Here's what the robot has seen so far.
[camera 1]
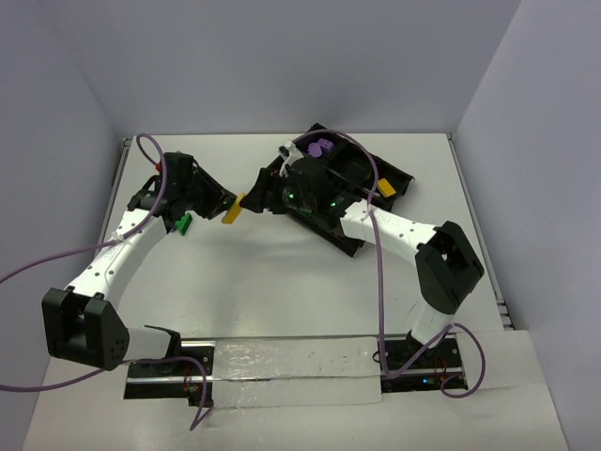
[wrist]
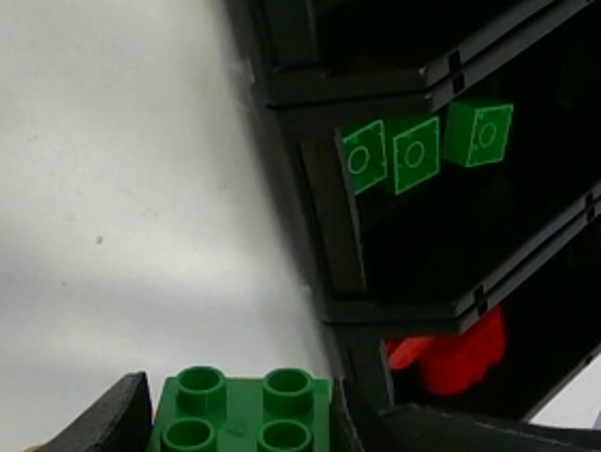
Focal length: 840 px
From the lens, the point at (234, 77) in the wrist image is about 36 cm away.
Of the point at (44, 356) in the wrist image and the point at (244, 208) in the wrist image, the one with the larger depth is the point at (244, 208) in the wrist image.
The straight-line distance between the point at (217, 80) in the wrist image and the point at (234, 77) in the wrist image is 1 cm.
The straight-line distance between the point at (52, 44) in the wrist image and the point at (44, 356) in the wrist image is 12 cm.
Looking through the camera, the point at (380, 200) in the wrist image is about 45 cm away.
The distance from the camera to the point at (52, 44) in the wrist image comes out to 30 cm.
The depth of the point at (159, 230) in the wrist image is 36 cm.
